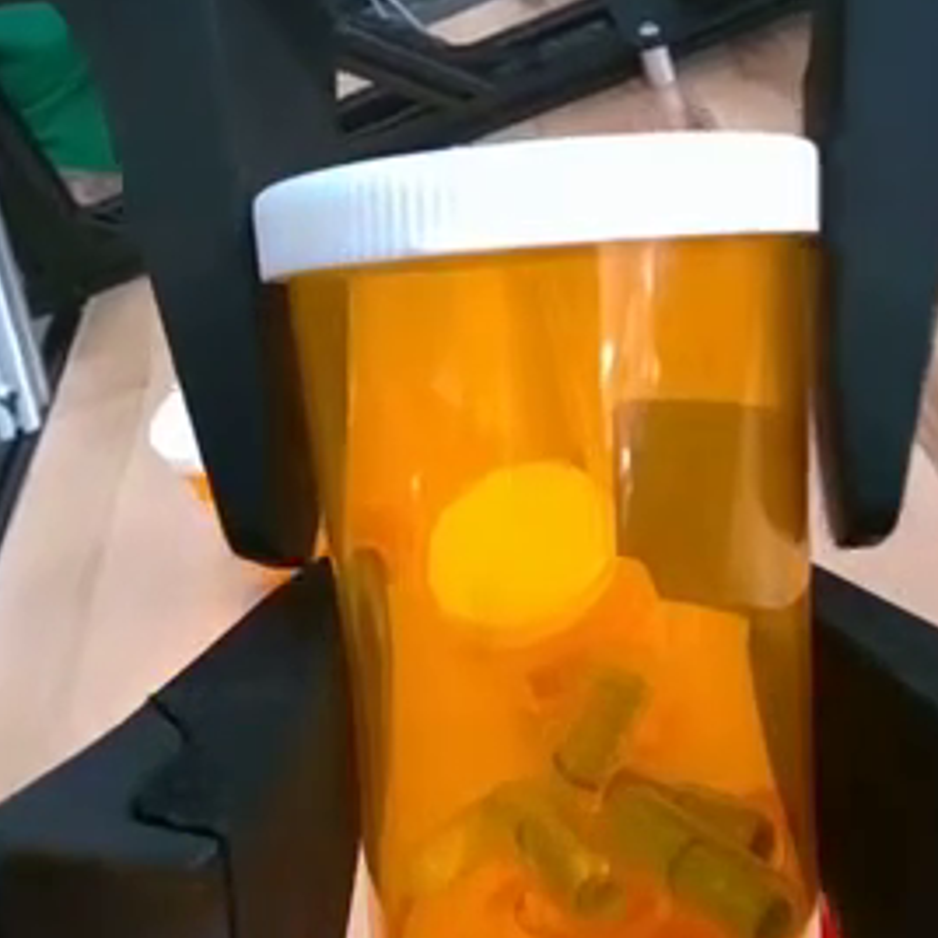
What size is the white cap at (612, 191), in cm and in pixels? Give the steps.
Real size ≈ 4.1 cm
Edge pixels: (258, 222), (816, 174)
Size in the image = √((816 - 258)² + (222 - 174)²) = 560 px
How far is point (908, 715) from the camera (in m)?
0.075
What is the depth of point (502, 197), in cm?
7.4
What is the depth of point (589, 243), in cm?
7.4
